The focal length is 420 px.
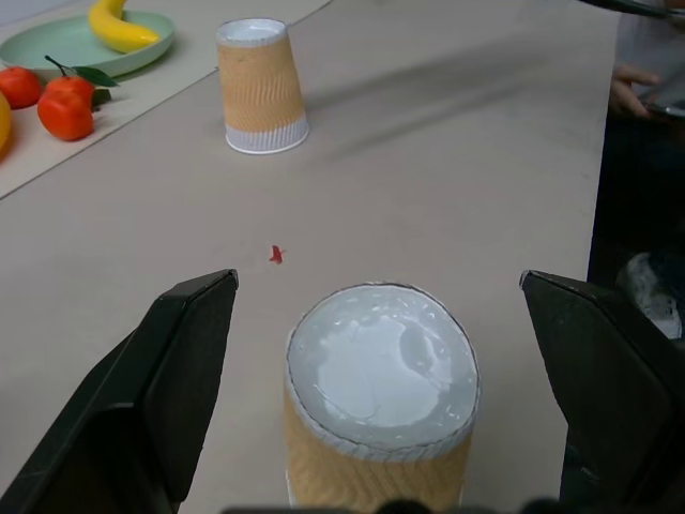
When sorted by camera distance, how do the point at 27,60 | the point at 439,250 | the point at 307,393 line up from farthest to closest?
the point at 27,60, the point at 439,250, the point at 307,393

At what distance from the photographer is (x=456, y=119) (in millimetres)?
370

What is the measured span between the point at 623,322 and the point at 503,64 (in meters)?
0.453

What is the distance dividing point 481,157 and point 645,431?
291 mm

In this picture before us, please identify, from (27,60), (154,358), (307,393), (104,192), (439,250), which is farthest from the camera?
(27,60)

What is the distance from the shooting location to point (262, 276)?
24.8cm

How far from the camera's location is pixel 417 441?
94mm

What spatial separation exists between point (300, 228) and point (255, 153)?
9.9cm

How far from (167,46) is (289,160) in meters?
0.275

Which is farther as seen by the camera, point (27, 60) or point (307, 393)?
point (27, 60)

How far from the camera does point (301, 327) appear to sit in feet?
0.393

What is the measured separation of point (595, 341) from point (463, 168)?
26.1cm

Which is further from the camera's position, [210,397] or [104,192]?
[104,192]

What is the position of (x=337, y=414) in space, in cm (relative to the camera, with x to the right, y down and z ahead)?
(-0.1, 3.7, 9.9)

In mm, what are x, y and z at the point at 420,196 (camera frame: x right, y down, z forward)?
(54, -43, 296)

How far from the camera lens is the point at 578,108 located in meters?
0.377

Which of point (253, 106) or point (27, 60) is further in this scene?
point (27, 60)

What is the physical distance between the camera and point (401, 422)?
0.098 m

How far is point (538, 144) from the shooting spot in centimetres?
33.9

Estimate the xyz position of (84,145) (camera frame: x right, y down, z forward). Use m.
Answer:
(-0.221, -0.098, 0.360)

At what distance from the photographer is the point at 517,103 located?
15.27 inches

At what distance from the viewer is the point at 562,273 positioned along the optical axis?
240mm

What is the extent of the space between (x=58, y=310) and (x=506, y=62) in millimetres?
467
